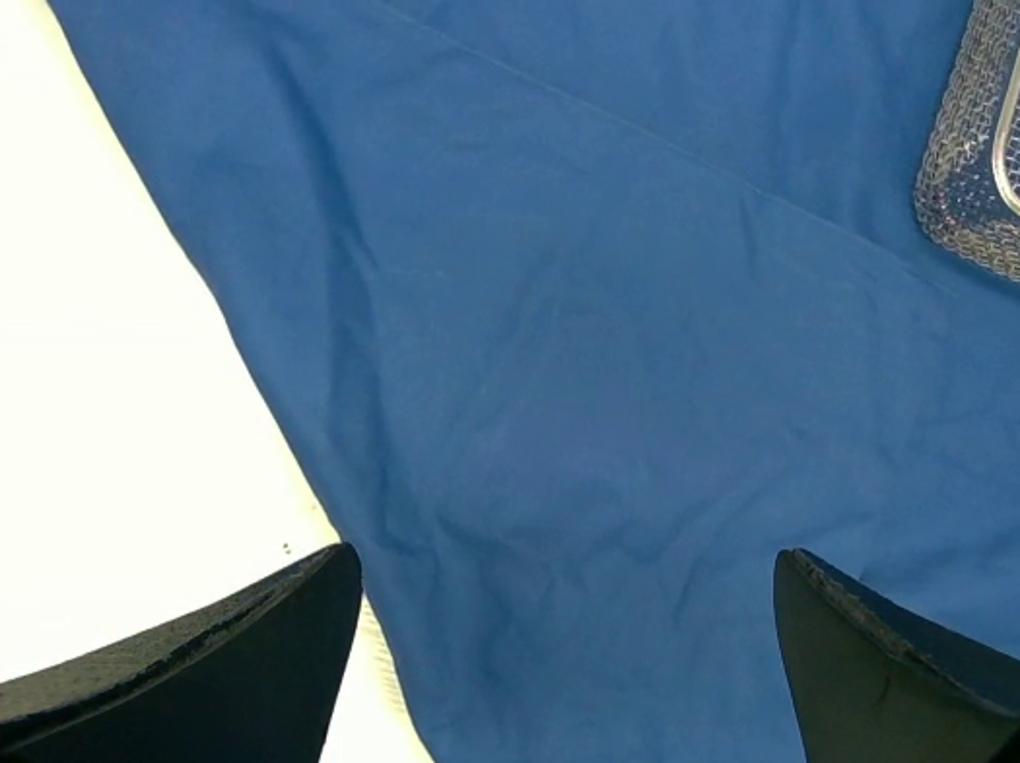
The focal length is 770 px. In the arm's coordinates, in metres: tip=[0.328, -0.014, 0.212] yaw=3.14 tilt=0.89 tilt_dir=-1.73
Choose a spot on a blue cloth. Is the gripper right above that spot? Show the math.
Blue cloth: pixel (601, 321)
Going straight down, the gripper lands at: (506, 507)
Gap right in the image ≈ 0.042 m
Gap up in the image ≈ 0.083 m
Image right, in the arm's axes = (cos(yaw), sin(yaw)) = (cos(3.14), sin(3.14)) = (-1.000, 0.002)
Image up, in the arm's axes = (-sin(yaw), cos(yaw)) = (-0.002, -1.000)
Move = gap right × image right + gap up × image up = 0.042 × (-1.000, 0.002) + 0.083 × (-0.002, -1.000) = (-0.042, -0.083) m
New position = tip + move = (0.328, -0.014) + (-0.042, -0.083) = (0.286, -0.097) m
Distance to move = √((-0.042)² + (-0.083)²) = 0.093 m
Lined up (within 0.02 m)? 0.093 ≥ 0.02, so no
